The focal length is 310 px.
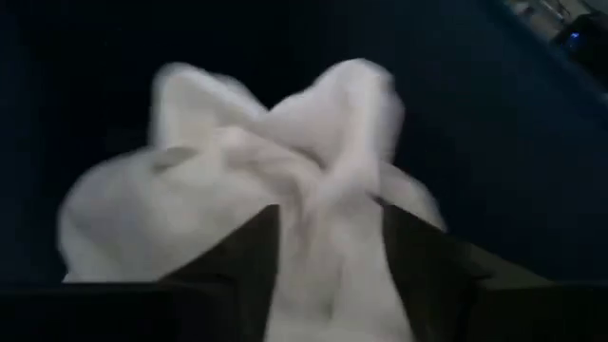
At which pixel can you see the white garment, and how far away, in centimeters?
(284,190), 14.2 centimeters

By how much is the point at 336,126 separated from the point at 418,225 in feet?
0.25

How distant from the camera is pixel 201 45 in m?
0.27

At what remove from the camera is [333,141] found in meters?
0.15

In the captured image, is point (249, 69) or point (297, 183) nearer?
point (297, 183)

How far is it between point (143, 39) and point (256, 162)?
0.18 m

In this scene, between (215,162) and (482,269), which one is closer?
(482,269)

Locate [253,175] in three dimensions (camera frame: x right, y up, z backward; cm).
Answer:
(-2.4, -0.2, -14.5)

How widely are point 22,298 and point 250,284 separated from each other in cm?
4.1

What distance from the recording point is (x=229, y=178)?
14.1 centimetres

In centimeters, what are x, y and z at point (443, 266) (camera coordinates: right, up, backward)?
(3.1, -2.1, -6.8)

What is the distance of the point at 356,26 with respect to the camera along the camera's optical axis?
0.814ft

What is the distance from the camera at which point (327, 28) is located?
26.8 cm

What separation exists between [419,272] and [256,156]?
0.296 feet

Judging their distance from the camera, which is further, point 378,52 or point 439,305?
point 378,52

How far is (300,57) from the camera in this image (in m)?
0.29

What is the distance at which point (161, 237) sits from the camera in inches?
5.17

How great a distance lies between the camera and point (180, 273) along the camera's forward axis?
0.06 metres
